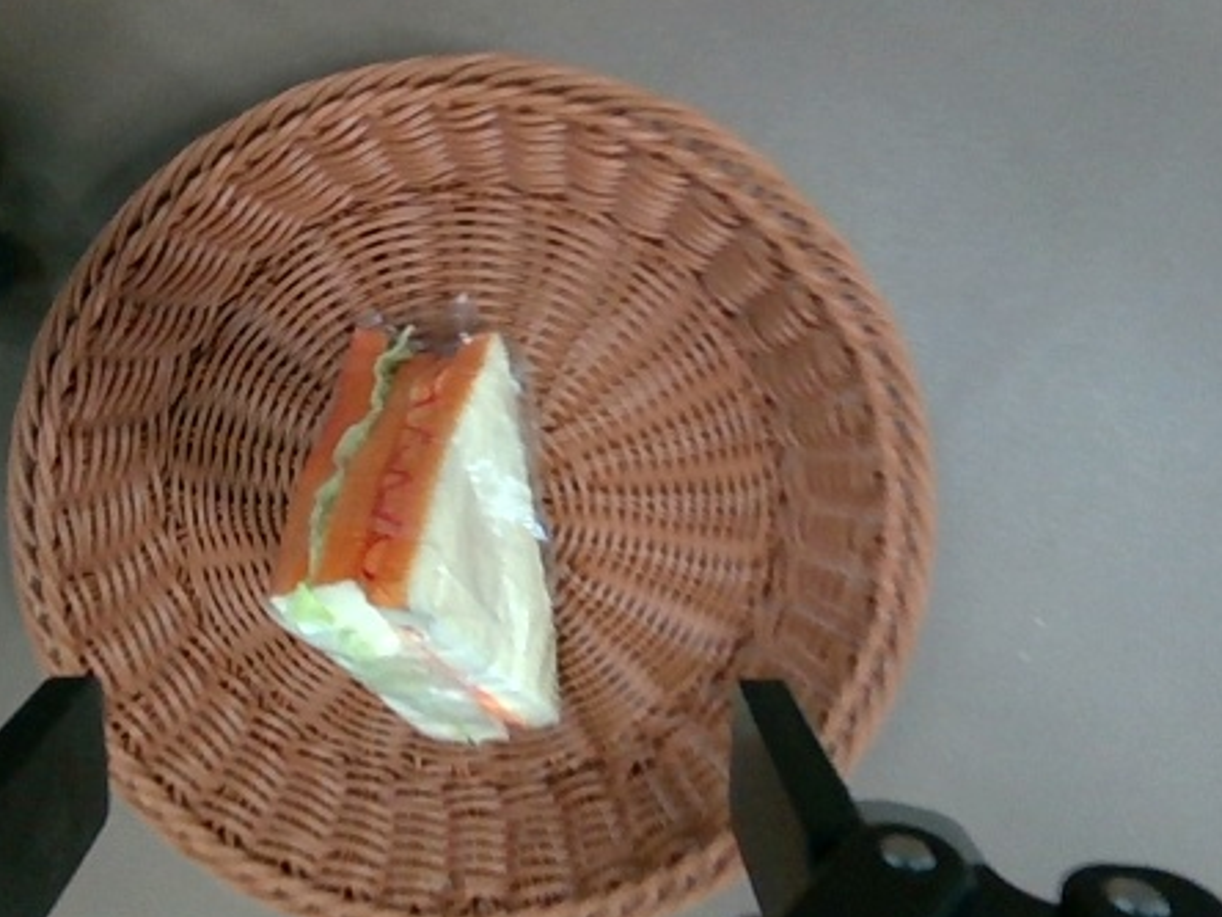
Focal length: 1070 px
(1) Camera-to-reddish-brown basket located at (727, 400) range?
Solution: 36.9 cm, roughly.
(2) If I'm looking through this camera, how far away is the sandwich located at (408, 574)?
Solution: The sandwich located at (408, 574) sits about 26.0 cm away.
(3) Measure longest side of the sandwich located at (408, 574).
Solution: Approximately 13.0 cm.
